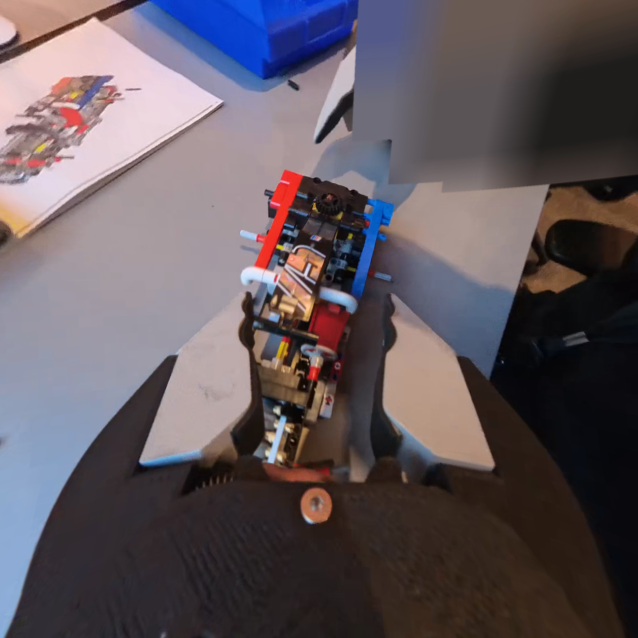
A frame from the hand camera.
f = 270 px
1. The spot at pixel <449, 303> — depth?
9.9 in
2. So how far is the spot at pixel <140, 121> from the spot at pixel <216, 413>?
13.7 in
3. What's the distance from my viewpoint to the spot at pixel <252, 231>?
9.9 in
